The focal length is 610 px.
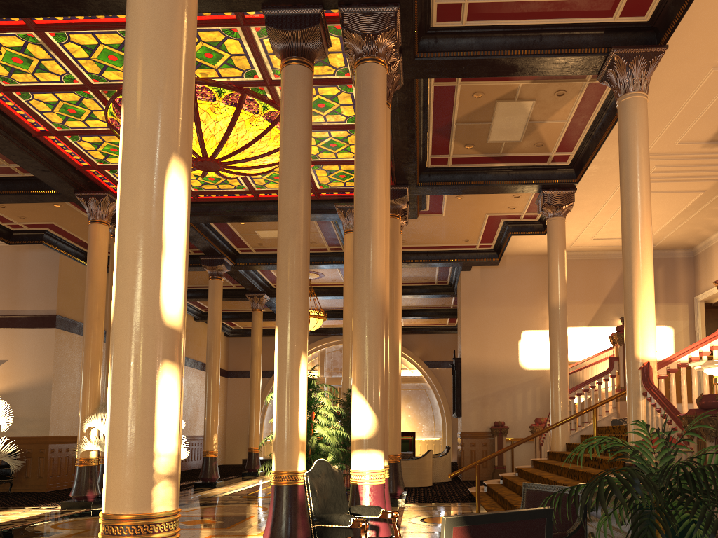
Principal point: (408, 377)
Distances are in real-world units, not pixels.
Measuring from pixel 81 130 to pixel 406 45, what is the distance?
18.9ft

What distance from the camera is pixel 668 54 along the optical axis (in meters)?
8.18

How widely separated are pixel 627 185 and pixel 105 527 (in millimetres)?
6758

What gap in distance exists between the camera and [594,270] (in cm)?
1705

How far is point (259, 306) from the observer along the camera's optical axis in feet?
65.0

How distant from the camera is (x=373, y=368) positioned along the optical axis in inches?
250

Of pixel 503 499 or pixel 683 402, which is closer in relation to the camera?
pixel 683 402

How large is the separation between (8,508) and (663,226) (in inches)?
603

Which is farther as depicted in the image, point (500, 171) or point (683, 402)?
point (500, 171)

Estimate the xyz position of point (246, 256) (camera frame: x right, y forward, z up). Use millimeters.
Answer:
(-4397, 16520, 3276)

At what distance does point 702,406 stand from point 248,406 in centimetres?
2512

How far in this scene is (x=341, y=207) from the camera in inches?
480

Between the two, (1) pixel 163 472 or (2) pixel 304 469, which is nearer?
(1) pixel 163 472

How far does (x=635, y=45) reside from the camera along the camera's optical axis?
7.45m

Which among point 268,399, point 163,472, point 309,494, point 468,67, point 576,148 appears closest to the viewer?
point 163,472

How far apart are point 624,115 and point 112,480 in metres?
7.11

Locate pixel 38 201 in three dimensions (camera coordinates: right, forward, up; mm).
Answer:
(-7248, 11900, 3441)

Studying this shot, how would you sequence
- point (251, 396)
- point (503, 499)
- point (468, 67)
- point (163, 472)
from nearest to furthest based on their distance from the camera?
1. point (163, 472)
2. point (468, 67)
3. point (503, 499)
4. point (251, 396)

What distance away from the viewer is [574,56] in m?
7.51

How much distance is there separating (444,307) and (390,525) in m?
17.5

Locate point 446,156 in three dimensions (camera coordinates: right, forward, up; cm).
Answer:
(65, 1080, 392)

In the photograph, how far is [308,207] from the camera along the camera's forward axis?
6634 mm

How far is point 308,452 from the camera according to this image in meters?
6.79
